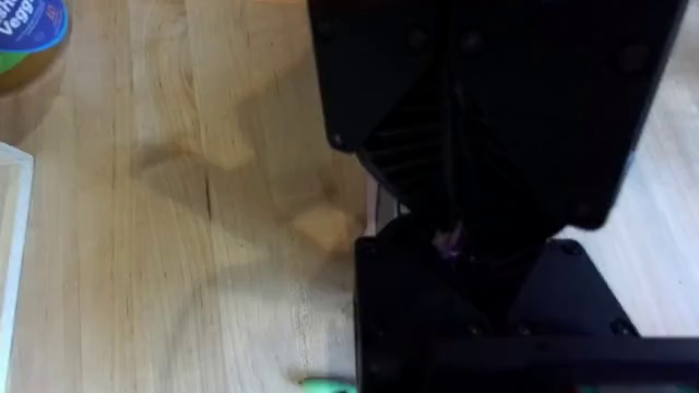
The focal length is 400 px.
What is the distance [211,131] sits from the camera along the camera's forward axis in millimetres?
289

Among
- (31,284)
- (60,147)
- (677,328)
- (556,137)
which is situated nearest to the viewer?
(556,137)

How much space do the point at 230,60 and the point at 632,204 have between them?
30.3 cm

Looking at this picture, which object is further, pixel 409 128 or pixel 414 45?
pixel 409 128

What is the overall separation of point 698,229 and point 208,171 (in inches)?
13.05

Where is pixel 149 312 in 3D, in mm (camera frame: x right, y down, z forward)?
(-128, 73, 259)

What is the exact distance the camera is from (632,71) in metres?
0.09

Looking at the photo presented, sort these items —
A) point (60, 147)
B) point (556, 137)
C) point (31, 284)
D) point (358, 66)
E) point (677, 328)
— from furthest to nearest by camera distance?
1. point (60, 147)
2. point (31, 284)
3. point (677, 328)
4. point (358, 66)
5. point (556, 137)

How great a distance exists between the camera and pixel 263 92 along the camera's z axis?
295 mm

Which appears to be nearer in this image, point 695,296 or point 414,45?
point 414,45

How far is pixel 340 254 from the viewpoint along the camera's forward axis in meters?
0.26

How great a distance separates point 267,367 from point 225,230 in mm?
92

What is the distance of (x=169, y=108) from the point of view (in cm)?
29.5

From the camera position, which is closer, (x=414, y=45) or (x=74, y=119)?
(x=414, y=45)

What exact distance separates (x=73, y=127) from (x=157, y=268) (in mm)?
128

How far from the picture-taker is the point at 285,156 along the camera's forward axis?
0.28 meters

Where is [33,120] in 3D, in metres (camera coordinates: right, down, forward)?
(-0.233, -0.060, 0.296)

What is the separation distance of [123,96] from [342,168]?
17.4cm

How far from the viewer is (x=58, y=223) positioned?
0.906ft

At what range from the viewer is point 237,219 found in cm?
27.2

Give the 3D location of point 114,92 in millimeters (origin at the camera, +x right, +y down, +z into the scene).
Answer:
(-175, -82, 300)

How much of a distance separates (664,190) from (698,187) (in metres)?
0.02

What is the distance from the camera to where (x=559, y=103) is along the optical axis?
10.0cm
